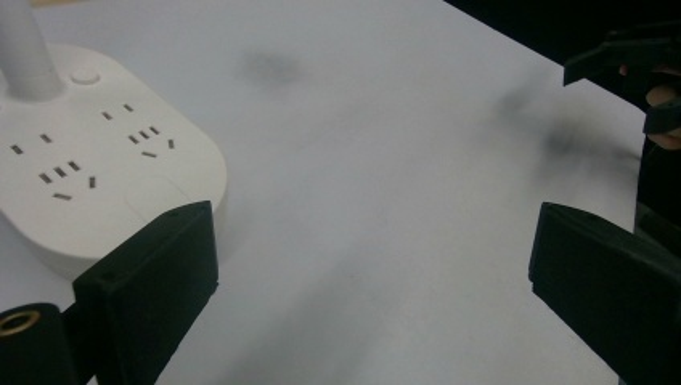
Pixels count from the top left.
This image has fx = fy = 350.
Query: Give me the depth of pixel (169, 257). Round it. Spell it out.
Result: Seven centimetres
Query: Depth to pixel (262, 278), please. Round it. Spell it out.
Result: Twenty centimetres
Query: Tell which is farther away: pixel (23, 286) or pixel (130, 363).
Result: Pixel (23, 286)
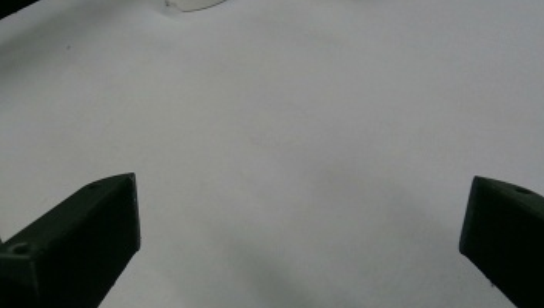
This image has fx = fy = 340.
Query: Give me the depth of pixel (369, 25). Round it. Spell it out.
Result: Twenty-six centimetres
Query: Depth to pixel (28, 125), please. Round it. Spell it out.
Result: Twenty-eight centimetres
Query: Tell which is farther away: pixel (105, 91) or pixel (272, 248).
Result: Pixel (105, 91)
